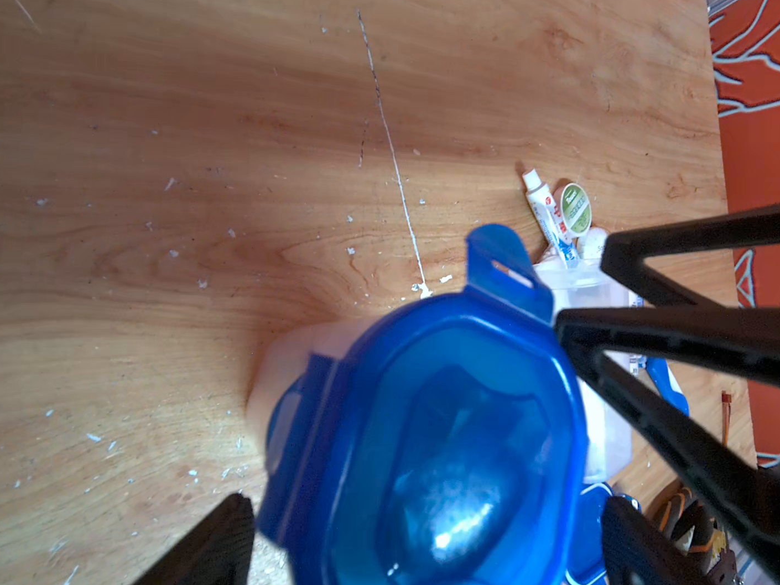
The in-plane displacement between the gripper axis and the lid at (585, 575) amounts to 130 mm to the right and 252 mm down.
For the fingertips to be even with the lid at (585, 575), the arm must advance 124 mm.
